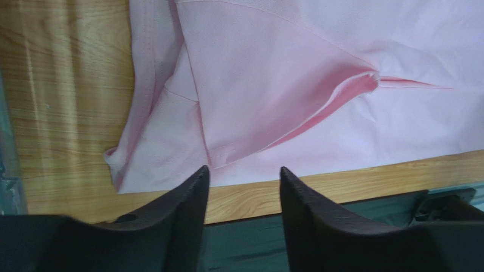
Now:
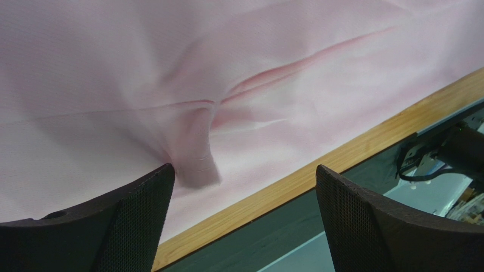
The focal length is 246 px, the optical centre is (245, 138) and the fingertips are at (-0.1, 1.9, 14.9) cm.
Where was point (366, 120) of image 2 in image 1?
[411, 152]
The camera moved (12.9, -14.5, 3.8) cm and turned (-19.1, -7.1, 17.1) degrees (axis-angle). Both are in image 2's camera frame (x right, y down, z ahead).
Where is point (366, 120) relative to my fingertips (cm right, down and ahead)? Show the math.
Same point in image 1: (411, 152)
Lens distortion: small
Without the rotation = (411, 152) rotated by (19.1, 7.1, -17.1) degrees = (458, 1)
Parallax in y = 1 - 120 = -119 px
Pixels from centre = 1 - 138 = -137 px
Depth = (focal length * move down - pixels from centre * move ahead) / parallax = (246 * (-14.5) - (-137) * 3.8) / (-119) = (-3567 - (-520.6)) / (-119) = -3046.4 / (-119) = 25.6 cm
Right of the camera = (x - centre x) * depth / focal length = (366 - 245) * 25.6 / 246 = 12.6 cm
Down from the camera = (y - centre y) * depth / focal length = (120 - 138) * 25.6 / 246 = -1.9 cm
Offset = (right, down, depth) - fingertips = (12.6, -1.9, 25.6) - (-0.1, 1.9, 14.9) = (12.7, -3.8, 10.7) cm
If I closed now, would that point be between the fingertips? no
